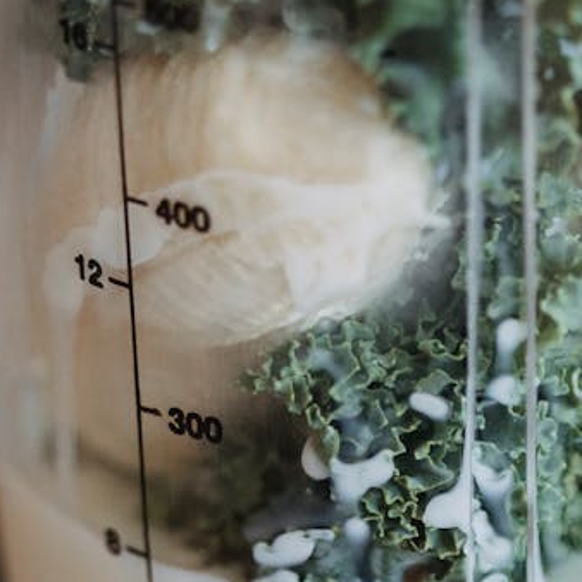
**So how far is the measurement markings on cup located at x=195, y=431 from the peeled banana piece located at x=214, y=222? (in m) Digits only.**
0.02

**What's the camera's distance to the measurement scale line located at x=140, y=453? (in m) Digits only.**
0.31

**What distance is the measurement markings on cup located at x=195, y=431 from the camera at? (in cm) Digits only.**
31

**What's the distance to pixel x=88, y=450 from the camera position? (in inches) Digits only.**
12

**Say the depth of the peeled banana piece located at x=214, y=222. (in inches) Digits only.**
12

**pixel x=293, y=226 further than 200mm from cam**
Yep.

